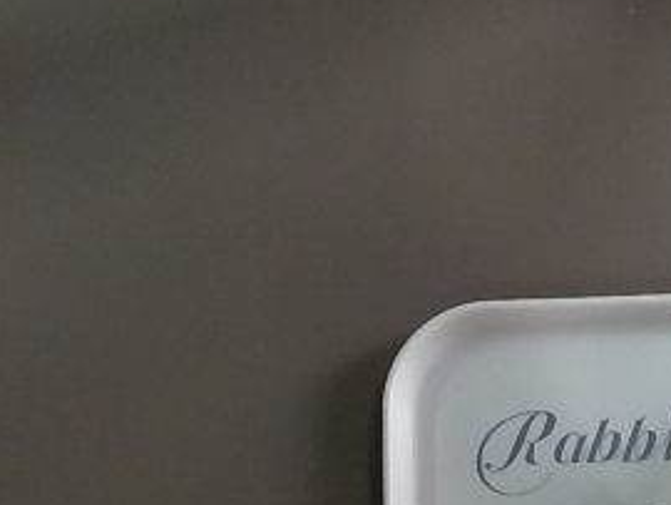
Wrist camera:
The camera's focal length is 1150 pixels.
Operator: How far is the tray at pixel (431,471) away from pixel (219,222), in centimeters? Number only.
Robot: 11.6
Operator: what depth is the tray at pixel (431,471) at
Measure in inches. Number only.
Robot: 14.7
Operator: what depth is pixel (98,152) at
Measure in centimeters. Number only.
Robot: 42.8
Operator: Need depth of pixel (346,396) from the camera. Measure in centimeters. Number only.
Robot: 38.8
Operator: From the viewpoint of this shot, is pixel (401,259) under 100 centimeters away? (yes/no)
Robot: yes
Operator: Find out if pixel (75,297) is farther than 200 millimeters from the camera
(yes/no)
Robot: yes
